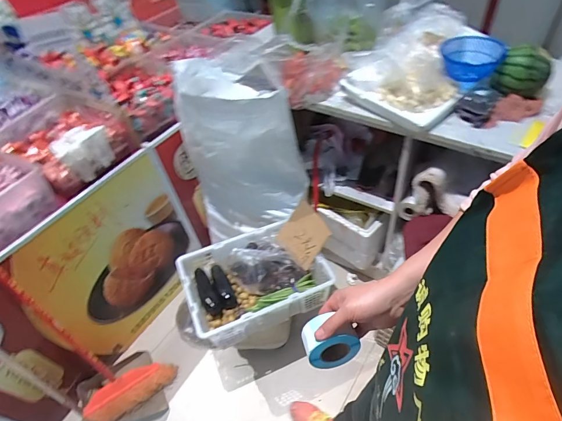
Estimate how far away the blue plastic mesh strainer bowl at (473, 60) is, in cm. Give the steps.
Edge pixels: (440, 51), (507, 51)
Actual span ~ 19.3 cm
Apparent span = 507 - 440 = 67 px
Focal length ~ 350 px
Depth = focal length * actual span / apparent span = 350 * 19.3 / 67 = 100.8 cm
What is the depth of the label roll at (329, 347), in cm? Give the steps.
Edge pixels: (301, 339), (360, 340)
Actual span ~ 8.1 cm
Apparent span = sqrt((360 - 301)**2 + (340 - 339)**2) = 59 px
Depth = focal length * actual span / apparent span = 350 * 8.1 / 59 = 48.1 cm
